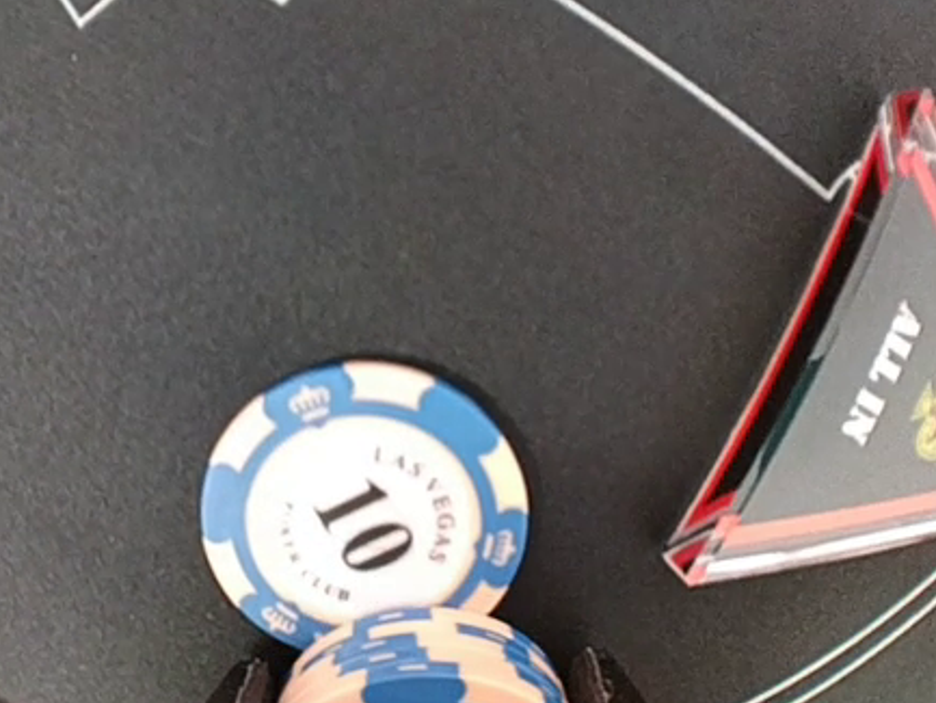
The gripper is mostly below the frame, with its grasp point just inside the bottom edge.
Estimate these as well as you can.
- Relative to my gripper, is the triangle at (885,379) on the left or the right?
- I'd say right.
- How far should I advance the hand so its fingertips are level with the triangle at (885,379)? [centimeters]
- 0.8 cm more.
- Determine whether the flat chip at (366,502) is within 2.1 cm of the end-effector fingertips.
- no
